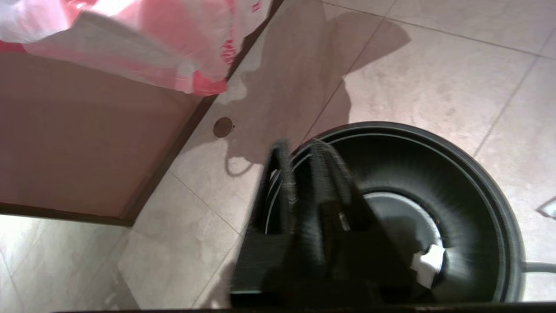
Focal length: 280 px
What's the range from the camera to point 53,84? Roughly is fine.

19in

What's the depth of point 333,46 in this frame? Roughly is fine.

28in

How far away from the viewer does point 128,268 sit? Roughly is fine.

29in

